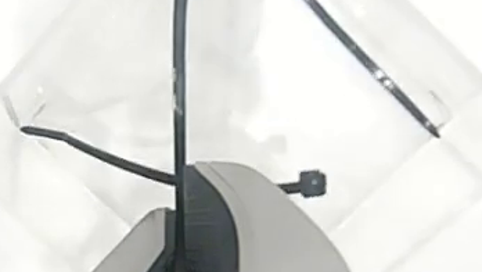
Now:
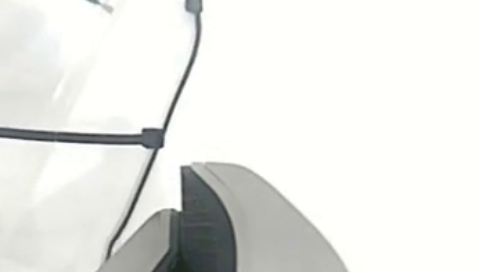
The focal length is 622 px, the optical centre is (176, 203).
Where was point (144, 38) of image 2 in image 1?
[469, 182]
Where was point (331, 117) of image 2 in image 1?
out of view
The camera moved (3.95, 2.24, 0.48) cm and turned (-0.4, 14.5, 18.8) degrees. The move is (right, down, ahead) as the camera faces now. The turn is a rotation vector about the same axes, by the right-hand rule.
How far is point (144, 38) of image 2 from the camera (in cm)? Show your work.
Match in image 1: (469, 182)
Lens distortion: small
With the camera's turn undone = (469, 182) rotated by (0.4, -14.5, -18.8) degrees = (276, 118)
Disparity in x = 276 - 144 = 132 px
Pixels from centre = 276 - 176 = 100 px
Depth = (focal length * move right - pixels from centre * move ahead) / disparity = (622 * 3.95 - 100 * 0.48) / 132 = (2456.9 - 48) / 132 = 2408.9 / 132 = 18.2 cm
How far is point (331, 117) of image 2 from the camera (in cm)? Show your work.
Match in image 1: out of view, so can't triangulate
Depth: about 19.9 cm
